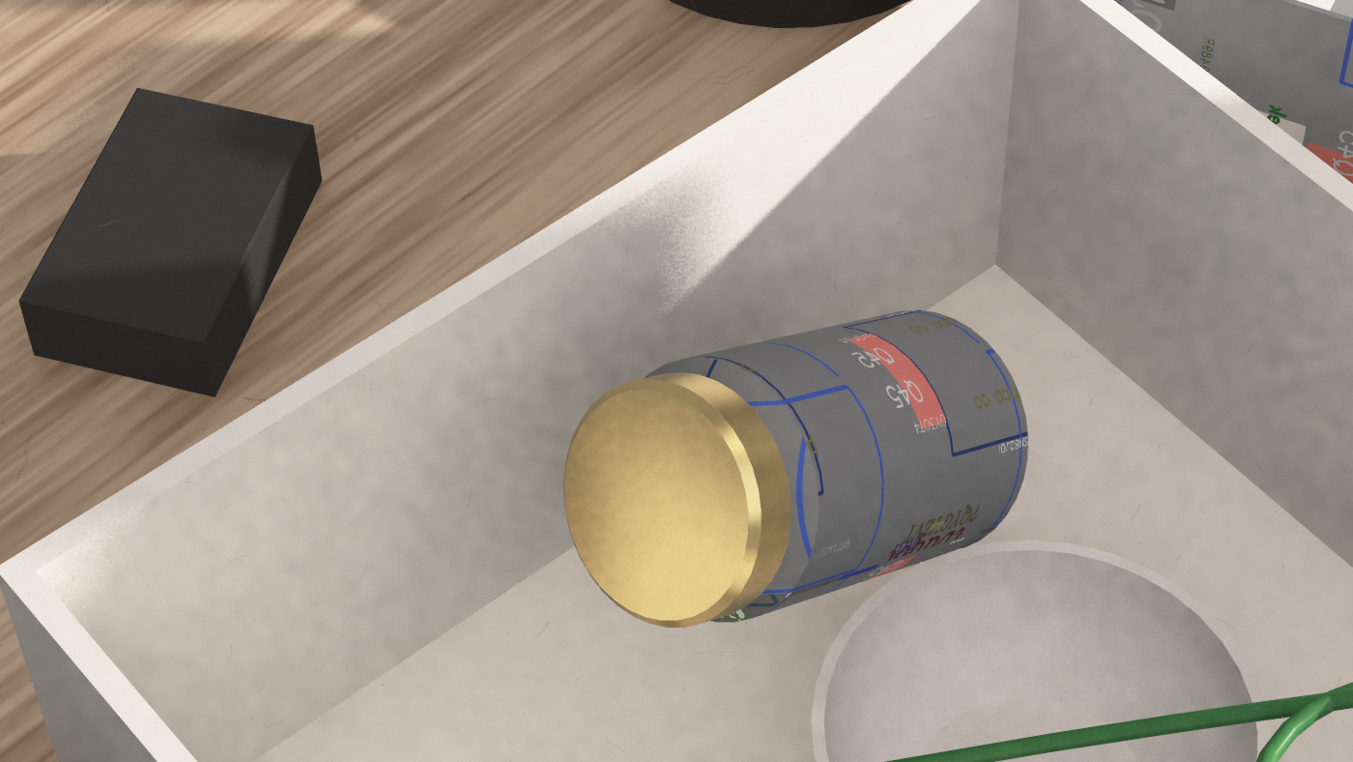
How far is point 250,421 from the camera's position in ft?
2.285

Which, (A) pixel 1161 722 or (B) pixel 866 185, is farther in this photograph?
(B) pixel 866 185

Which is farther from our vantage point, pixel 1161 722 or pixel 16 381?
pixel 16 381

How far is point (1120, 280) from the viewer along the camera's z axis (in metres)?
0.826

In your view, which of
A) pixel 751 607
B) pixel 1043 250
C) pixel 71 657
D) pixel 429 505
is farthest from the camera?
pixel 1043 250

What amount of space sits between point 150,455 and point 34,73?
15.0 cm

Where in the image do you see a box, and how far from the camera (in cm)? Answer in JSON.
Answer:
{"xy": [172, 242], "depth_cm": 85.6}

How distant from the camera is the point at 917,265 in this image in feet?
2.772

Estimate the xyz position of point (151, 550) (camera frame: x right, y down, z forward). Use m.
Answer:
(-0.116, 0.037, 0.696)

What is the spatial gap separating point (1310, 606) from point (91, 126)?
0.374 m

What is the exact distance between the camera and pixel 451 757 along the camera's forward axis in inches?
30.64

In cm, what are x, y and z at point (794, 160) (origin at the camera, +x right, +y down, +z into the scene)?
(2.9, -5.4, 77.1)

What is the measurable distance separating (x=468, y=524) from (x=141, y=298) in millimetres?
127

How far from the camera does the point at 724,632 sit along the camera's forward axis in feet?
2.623

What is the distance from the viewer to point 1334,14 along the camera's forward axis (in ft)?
2.617

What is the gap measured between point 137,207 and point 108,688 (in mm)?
240

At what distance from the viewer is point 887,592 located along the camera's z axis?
0.763 metres

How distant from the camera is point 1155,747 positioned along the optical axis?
2.520 ft
